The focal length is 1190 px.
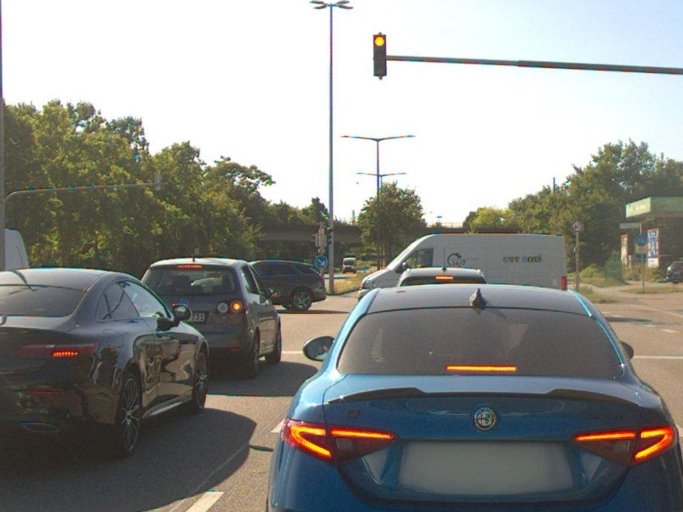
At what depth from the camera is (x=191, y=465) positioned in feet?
30.1

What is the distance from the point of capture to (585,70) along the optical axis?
24.6 meters

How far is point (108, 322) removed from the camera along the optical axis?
9.73 meters

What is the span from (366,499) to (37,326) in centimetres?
503

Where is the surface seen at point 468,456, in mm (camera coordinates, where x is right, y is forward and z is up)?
(492, 4587, -741)

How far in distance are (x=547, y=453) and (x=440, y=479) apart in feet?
1.46

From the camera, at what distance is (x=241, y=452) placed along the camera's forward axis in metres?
9.91

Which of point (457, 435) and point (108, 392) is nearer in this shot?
point (457, 435)

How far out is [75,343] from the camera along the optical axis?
29.3ft

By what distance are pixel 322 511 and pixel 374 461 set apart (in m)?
0.27

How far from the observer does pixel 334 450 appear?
186 inches

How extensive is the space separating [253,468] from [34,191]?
6632cm

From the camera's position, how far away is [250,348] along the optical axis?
1605 cm

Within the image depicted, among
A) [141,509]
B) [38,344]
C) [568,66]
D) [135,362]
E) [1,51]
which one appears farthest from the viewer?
[1,51]

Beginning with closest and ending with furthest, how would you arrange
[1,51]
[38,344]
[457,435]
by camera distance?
[457,435] < [38,344] < [1,51]

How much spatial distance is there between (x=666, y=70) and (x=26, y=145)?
5564 centimetres

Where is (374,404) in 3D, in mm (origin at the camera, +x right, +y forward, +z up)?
(128, 4618, -549)

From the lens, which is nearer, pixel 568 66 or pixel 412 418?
pixel 412 418

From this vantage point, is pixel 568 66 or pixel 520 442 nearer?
pixel 520 442

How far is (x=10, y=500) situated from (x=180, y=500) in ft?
3.76

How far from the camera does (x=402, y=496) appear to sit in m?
4.59

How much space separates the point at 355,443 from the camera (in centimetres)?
464

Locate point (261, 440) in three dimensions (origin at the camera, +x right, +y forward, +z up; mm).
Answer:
(-702, 10621, -1548)
